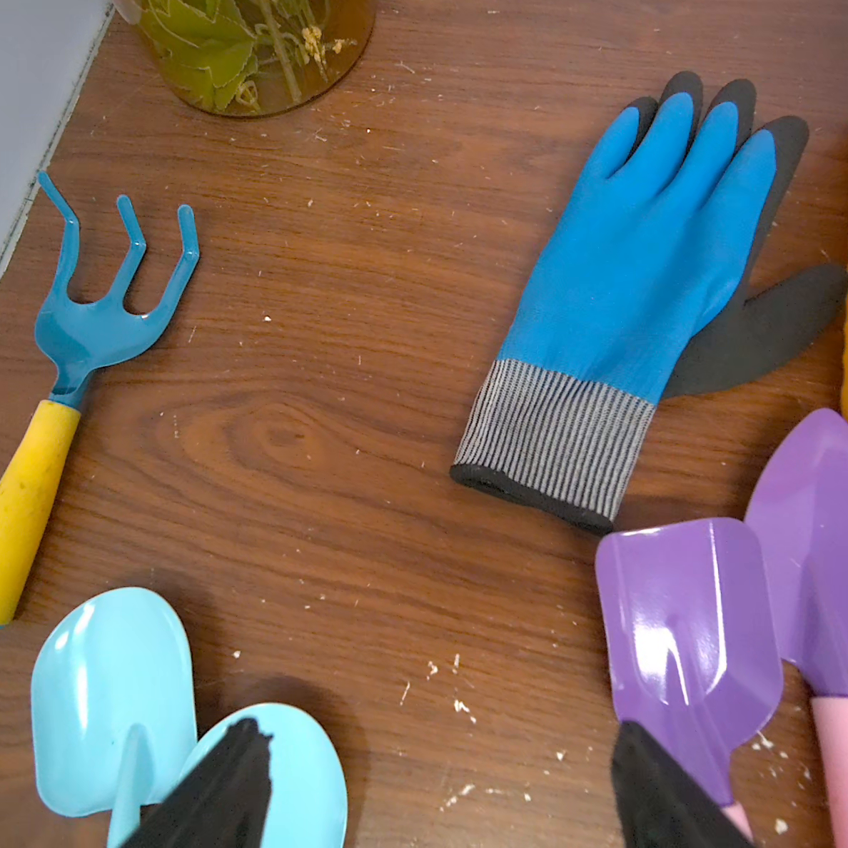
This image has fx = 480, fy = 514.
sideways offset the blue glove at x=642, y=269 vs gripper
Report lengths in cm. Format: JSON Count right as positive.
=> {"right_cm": 10.5}
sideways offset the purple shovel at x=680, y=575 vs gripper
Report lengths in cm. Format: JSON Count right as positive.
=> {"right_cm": 10.3}
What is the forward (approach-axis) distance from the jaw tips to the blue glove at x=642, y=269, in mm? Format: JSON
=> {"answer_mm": 187}
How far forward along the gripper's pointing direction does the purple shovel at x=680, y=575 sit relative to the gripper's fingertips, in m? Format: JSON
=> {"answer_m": 0.093}
